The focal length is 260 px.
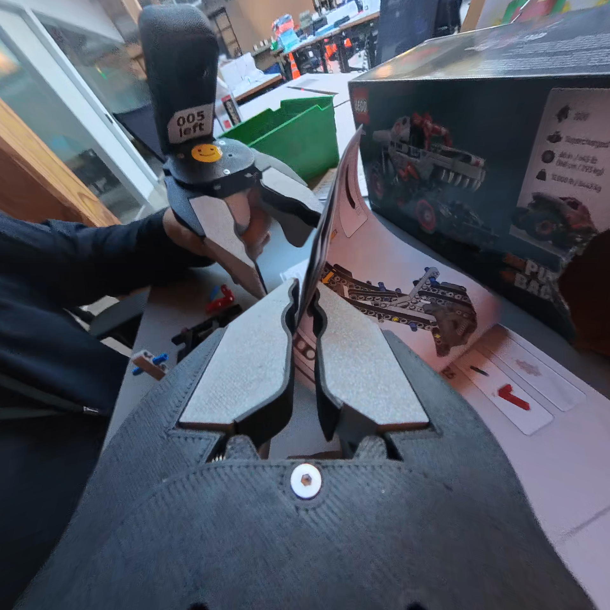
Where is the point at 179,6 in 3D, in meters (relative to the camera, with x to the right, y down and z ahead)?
(-0.075, -0.178, 0.153)

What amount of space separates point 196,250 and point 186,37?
6.53 inches

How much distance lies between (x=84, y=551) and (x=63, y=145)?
5.338m

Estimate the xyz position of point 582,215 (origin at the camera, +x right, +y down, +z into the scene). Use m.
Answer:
(0.136, -0.044, 0.125)

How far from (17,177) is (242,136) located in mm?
739

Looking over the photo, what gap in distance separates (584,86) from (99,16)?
8.141 m

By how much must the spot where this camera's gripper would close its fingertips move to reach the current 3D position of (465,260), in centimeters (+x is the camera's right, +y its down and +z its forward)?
(14.0, -2.4, 7.0)

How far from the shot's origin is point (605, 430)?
0.445 ft

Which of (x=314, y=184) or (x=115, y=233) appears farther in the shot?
(x=314, y=184)

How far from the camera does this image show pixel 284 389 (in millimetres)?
72

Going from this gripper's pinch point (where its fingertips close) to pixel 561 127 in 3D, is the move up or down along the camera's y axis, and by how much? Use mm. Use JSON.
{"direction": "up", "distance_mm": 67}

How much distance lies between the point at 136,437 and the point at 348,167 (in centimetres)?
17.0

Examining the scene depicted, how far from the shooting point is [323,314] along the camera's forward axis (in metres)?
0.105

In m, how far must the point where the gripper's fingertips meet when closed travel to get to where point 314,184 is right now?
0.376

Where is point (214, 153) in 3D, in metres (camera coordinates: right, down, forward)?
(-0.079, -0.133, 0.224)

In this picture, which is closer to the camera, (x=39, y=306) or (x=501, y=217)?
(x=501, y=217)

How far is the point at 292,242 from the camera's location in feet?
0.862

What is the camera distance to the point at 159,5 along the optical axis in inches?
5.83

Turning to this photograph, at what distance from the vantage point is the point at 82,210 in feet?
2.838

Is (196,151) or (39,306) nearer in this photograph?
(196,151)

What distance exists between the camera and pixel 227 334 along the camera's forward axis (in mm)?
93

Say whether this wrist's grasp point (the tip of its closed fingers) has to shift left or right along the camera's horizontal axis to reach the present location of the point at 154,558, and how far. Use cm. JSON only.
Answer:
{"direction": "left", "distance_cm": 2.3}

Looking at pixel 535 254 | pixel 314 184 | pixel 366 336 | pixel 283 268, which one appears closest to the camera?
pixel 366 336

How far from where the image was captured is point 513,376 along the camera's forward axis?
16.5 cm

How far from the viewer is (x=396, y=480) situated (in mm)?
50

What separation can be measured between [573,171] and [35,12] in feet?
21.063

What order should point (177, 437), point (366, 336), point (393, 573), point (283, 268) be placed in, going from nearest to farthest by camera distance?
point (393, 573) < point (177, 437) < point (366, 336) < point (283, 268)
